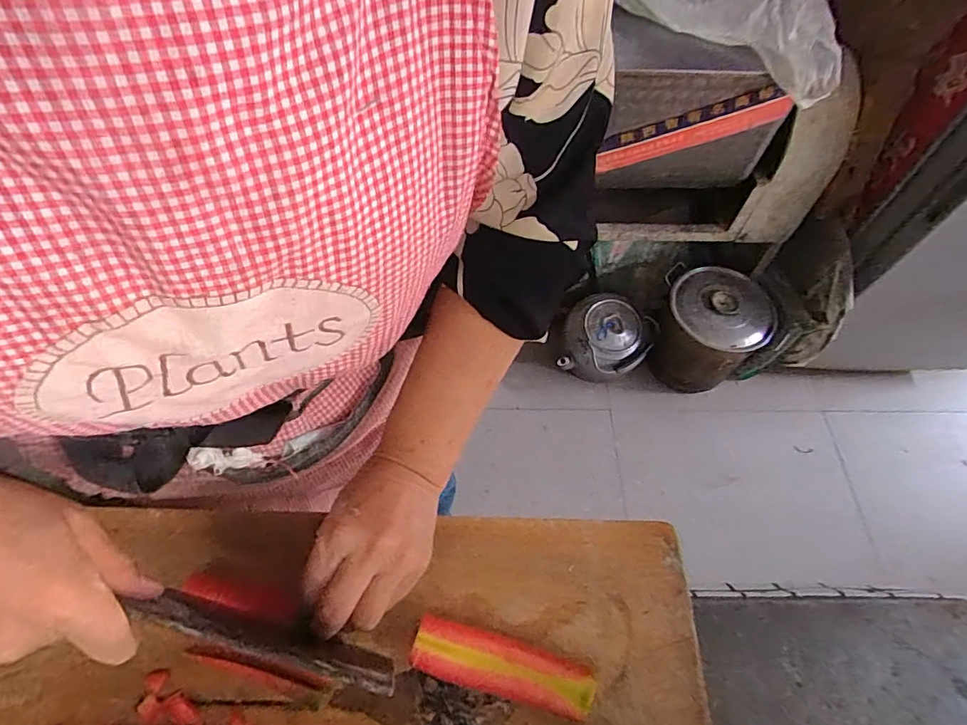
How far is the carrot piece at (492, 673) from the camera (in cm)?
36.3
